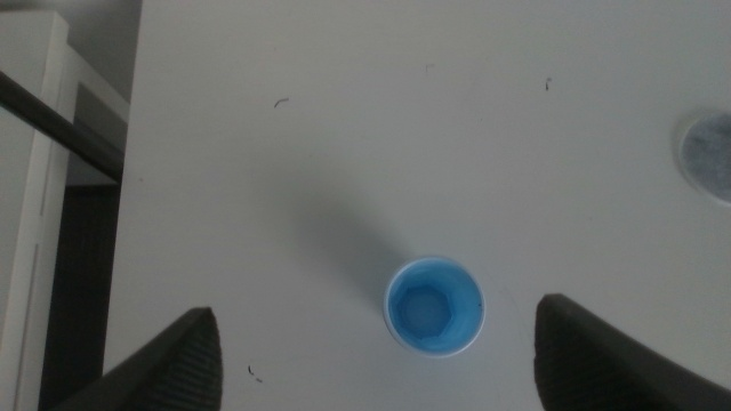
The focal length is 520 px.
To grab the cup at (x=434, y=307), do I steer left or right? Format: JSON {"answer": "right"}
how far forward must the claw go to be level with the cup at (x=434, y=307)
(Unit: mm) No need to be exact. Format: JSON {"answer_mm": 266}
